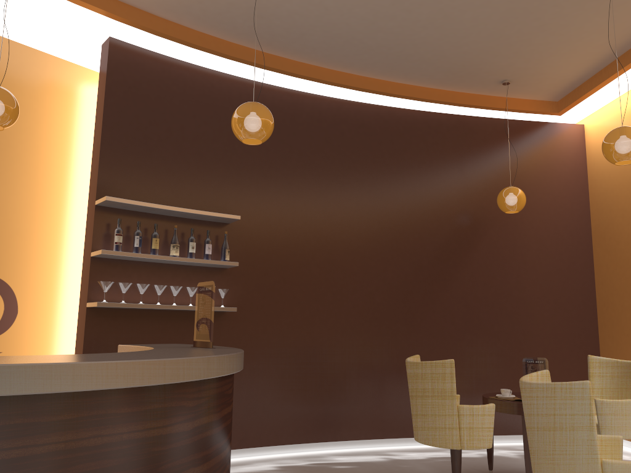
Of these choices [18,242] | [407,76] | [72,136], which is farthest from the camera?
[407,76]

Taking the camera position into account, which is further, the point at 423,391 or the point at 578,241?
the point at 578,241

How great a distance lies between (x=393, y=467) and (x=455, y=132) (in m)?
3.82

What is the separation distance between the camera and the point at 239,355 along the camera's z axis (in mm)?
2851

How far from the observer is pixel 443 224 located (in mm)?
6301

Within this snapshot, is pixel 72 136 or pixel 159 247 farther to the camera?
pixel 72 136

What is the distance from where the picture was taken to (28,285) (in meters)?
4.91

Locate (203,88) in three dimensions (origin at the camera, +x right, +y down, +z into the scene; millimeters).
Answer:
(-1120, -1476, 5443)

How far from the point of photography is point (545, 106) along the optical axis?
6607 millimetres

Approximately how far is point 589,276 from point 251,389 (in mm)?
4184

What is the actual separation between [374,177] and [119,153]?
9.00 ft

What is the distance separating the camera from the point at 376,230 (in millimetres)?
6071

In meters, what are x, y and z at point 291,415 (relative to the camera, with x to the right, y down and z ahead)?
(-0.24, 1.78, 5.42)

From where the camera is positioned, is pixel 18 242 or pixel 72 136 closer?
pixel 18 242

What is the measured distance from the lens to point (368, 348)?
5.83 m

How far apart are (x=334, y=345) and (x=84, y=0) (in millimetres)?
3925

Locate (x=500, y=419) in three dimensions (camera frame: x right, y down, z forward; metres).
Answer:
(2.05, 2.03, 6.06)

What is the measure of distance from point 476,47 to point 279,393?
3941 mm

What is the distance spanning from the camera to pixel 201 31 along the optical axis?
5201 mm

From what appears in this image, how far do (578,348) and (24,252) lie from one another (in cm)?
595

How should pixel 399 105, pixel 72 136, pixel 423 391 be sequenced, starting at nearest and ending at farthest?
pixel 423 391 → pixel 72 136 → pixel 399 105

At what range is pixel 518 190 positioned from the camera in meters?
5.80

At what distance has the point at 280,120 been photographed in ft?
19.2
